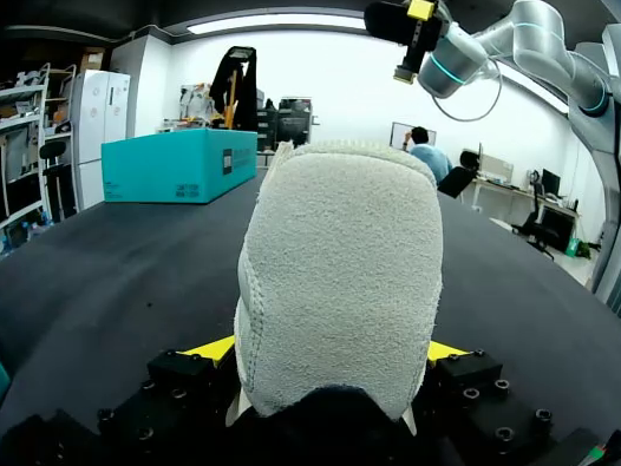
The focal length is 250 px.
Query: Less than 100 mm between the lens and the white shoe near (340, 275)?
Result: Yes
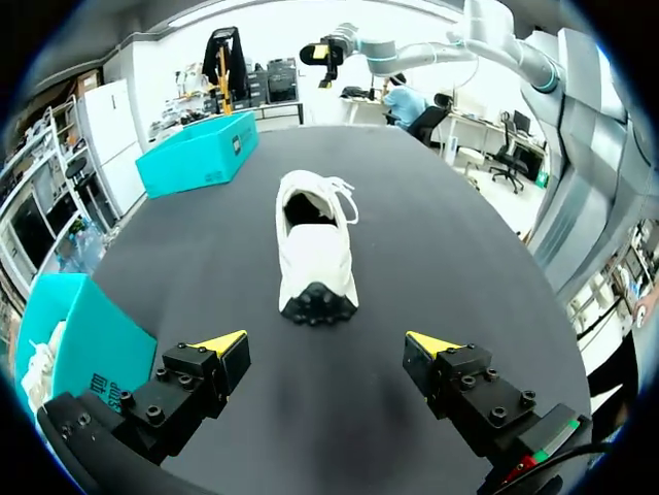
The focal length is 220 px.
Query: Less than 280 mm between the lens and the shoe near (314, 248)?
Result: Yes
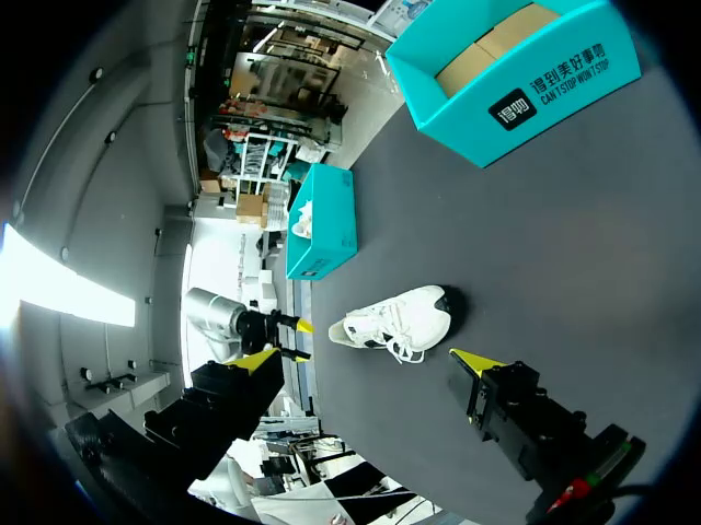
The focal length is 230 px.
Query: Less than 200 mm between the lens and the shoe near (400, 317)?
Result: No
